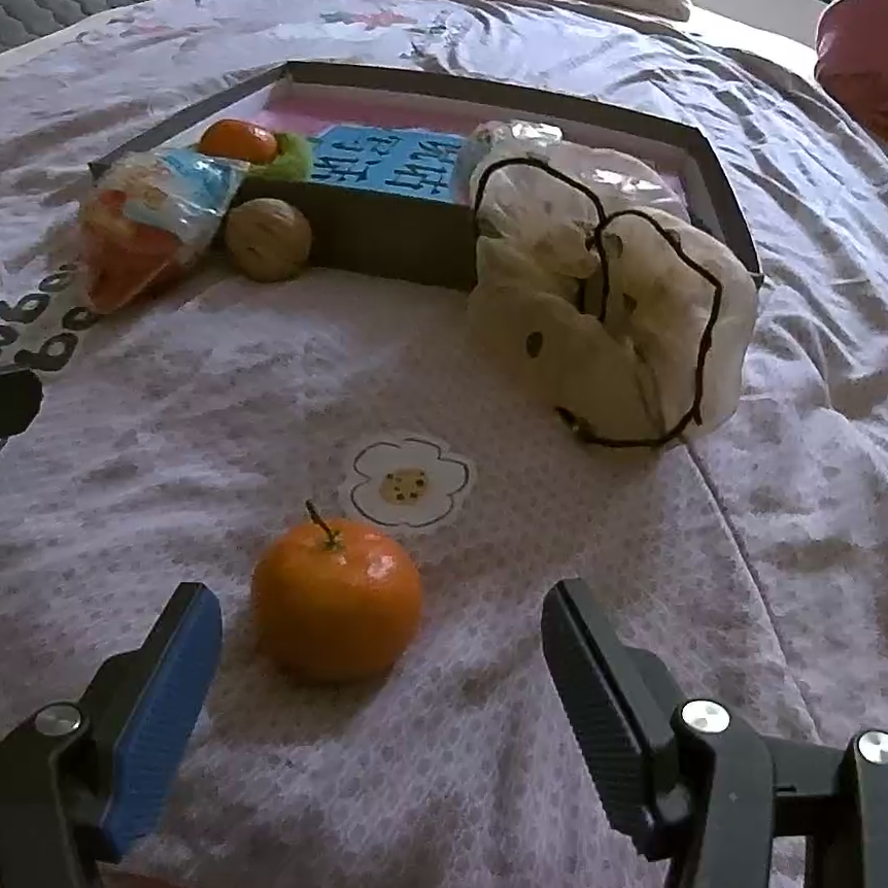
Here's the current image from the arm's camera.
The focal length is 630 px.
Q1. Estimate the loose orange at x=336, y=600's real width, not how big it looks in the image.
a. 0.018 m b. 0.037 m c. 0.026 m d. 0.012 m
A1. b

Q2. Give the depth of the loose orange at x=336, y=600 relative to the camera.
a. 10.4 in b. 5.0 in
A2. b

